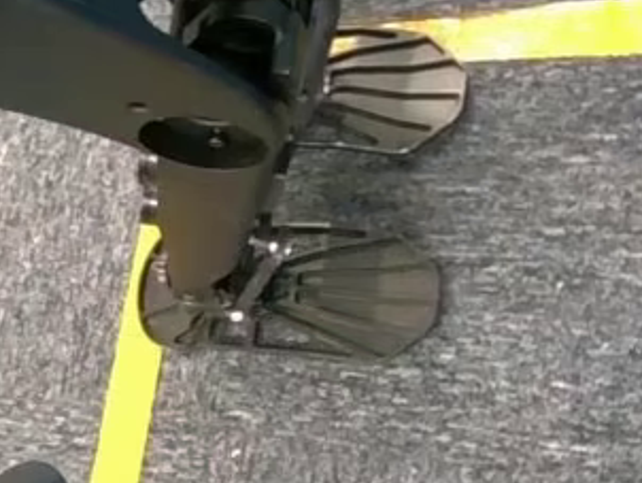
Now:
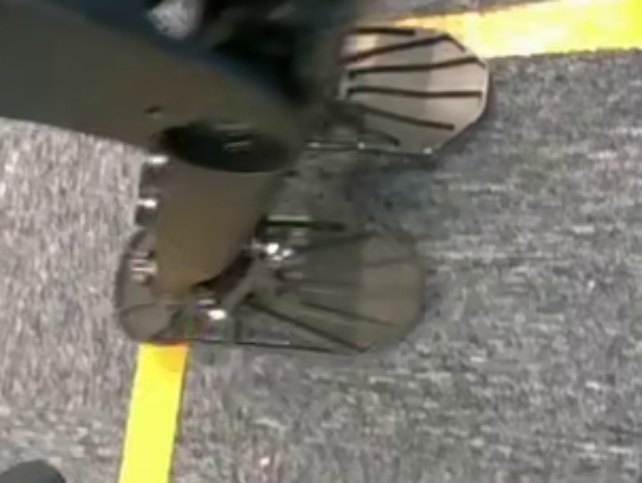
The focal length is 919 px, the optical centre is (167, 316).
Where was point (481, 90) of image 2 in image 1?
[458, 93]
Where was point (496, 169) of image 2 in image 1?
[471, 170]
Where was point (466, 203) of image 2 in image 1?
[441, 203]
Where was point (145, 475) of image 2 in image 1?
[119, 465]
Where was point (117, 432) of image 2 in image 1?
[93, 422]
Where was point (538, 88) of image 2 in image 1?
[515, 92]
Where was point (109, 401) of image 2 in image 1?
[86, 390]
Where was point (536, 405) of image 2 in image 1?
[502, 403]
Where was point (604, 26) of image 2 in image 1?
[581, 34]
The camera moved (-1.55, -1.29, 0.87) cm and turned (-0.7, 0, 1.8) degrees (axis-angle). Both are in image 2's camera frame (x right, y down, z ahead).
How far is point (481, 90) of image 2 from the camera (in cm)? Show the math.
Same point in image 1: (458, 93)
Lens distortion: small
Without the rotation = (458, 93) rotated by (0.7, 0, -1.8) degrees = (452, 72)
Disparity in x = 452 - 481 = -29 px
Pixels from centre = 452 - 167 = 285 px
Depth = (focal length × move right - pixels from centre × move ahead) / disparity = (919 × (-1.55) - 285 × 0.87) / (-29) = (-1424.45 - 247.95) / (-29) = -1672.4 / (-29) = 57.7 cm
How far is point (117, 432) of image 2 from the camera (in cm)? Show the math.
Same point in image 1: (93, 422)
Lens distortion: small
Without the rotation = (93, 422) rotated by (0.7, 0, -1.8) degrees = (96, 413)
Disparity in x = 96 - 117 = -21 px
Pixels from centre = 96 - 167 = -71 px
Depth = (focal length × move right - pixels from centre × move ahead) / disparity = (919 × (-1.55) - (-71) × 0.87) / (-21) = (-1424.45 - (-61.77)) / (-21) = -1362.68 / (-21) = 64.9 cm
